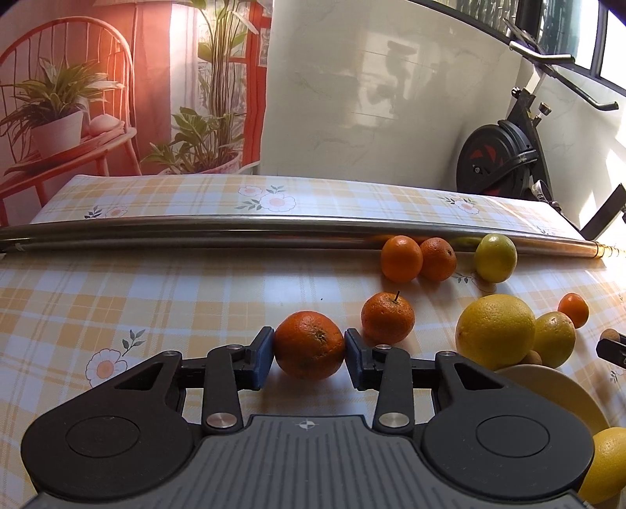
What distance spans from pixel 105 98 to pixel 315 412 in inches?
30.63

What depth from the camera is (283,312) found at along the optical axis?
202 millimetres

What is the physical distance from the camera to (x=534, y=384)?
145 millimetres

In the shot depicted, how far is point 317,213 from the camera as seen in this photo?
0.990 feet

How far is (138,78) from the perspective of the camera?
0.541m

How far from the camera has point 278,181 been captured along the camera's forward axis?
1.172ft

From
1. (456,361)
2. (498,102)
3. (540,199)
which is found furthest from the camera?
(498,102)

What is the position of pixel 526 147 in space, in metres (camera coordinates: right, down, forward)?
(0.861, -0.462, 0.844)

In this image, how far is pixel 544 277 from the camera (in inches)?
10.69

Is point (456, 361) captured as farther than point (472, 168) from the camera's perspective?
No

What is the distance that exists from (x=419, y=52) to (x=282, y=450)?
4.860ft

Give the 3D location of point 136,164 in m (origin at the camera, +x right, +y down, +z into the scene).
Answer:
(-0.477, -0.282, 0.682)

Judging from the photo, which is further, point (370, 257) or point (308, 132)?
point (308, 132)

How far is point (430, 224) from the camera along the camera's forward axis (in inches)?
10.16

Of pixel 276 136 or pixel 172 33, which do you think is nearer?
pixel 172 33

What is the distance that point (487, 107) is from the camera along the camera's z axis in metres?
1.159

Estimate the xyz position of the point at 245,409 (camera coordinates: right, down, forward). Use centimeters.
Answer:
(-3.5, 8.0, 14.7)

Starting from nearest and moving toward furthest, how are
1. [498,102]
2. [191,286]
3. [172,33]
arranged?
1. [191,286]
2. [172,33]
3. [498,102]

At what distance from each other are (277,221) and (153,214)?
14.1 cm

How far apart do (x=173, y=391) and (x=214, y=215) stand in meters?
0.176

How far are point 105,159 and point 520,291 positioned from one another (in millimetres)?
869

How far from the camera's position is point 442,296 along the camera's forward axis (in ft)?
0.758

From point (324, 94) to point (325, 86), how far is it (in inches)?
1.46
